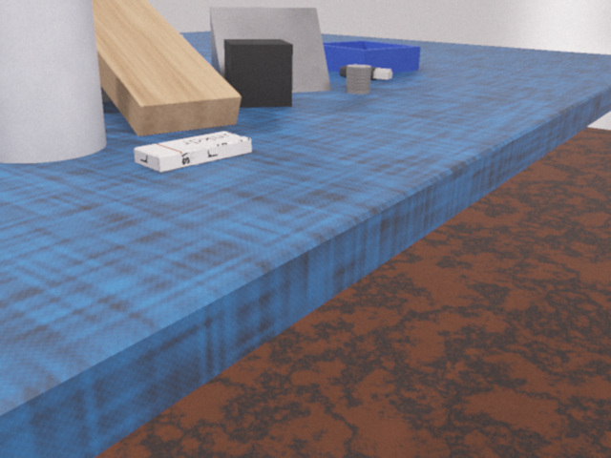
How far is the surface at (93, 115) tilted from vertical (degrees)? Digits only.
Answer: 0
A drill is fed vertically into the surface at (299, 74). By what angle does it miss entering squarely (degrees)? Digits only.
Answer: 62
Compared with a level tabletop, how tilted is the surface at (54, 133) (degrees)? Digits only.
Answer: 90
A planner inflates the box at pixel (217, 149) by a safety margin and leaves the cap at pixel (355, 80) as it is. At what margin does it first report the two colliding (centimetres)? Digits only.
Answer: 20.9
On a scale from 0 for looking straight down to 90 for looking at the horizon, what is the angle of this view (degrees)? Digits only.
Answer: 68
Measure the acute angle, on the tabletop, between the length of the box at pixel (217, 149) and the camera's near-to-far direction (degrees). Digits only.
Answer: 44
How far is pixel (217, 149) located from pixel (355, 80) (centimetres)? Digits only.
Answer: 23.9
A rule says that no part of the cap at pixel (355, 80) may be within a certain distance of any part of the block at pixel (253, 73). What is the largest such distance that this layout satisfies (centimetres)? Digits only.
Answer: 6.3
